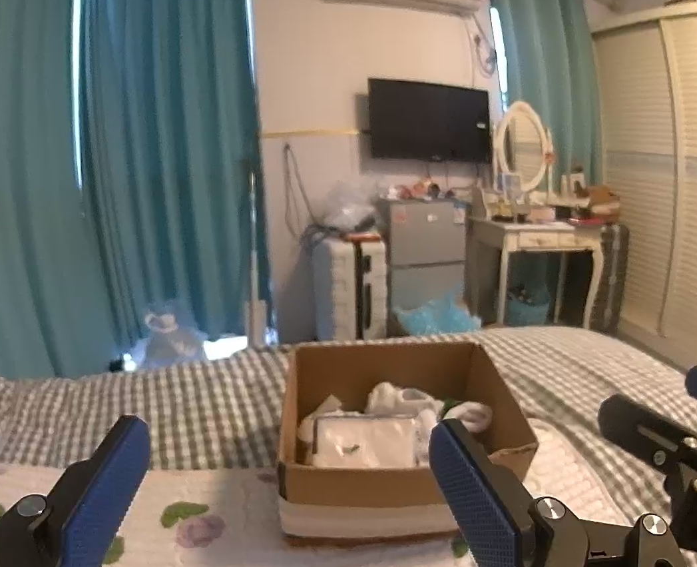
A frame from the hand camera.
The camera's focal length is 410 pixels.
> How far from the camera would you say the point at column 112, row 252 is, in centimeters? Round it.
189 centimeters
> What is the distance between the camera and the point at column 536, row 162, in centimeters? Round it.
223 centimeters
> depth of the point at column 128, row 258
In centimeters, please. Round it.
195 centimeters
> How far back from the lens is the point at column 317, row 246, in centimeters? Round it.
192 centimeters
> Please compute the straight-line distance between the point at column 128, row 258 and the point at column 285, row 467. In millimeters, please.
2023 millimeters
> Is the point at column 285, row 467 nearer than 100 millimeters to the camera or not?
no
